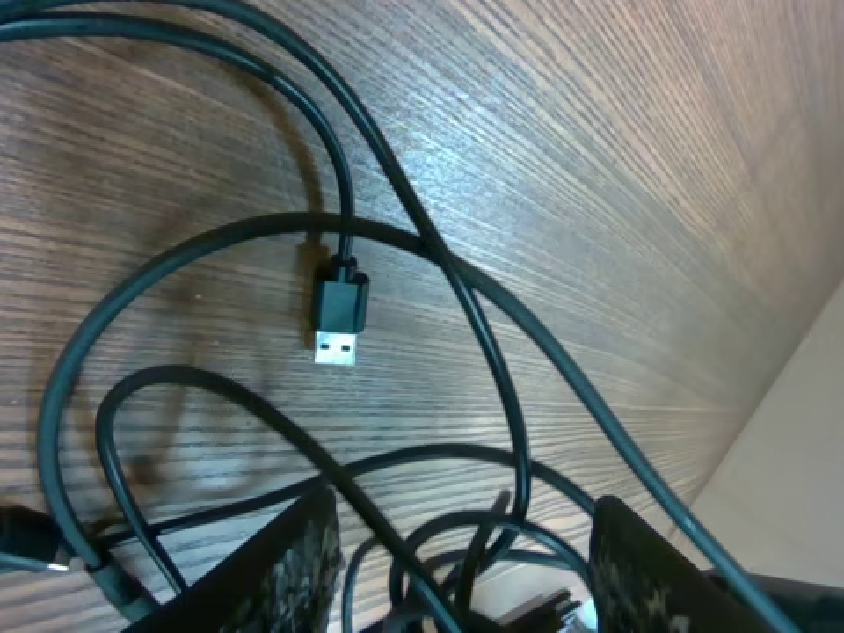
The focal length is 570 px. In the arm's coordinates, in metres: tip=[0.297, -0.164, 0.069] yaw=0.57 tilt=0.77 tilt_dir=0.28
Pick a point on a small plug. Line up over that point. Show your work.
Small plug: at (340, 301)
Going straight down, the gripper lands at: (239, 298)
Gap right in the image ≈ 0.023 m
Gap up in the image ≈ -0.008 m
Image right, in the arm's axes = (cos(yaw), sin(yaw)) = (cos(0.57), sin(0.57)) = (0.842, 0.540)
Image up, in the arm's axes = (-sin(yaw), cos(yaw)) = (-0.540, 0.842)
Move = gap right × image right + gap up × image up = 0.023 × (0.842, 0.540) + (-0.008) × (-0.540, 0.842) = (0.024, 0.006) m
Goal = tip + move = (0.297, -0.164) + (0.024, 0.006) = (0.321, -0.158) m
Length of the move = √(0.024² + 0.006²) = 0.025 m
Lined up before the move (within 0.02 m)? 0.025 ≥ 0.02, so no
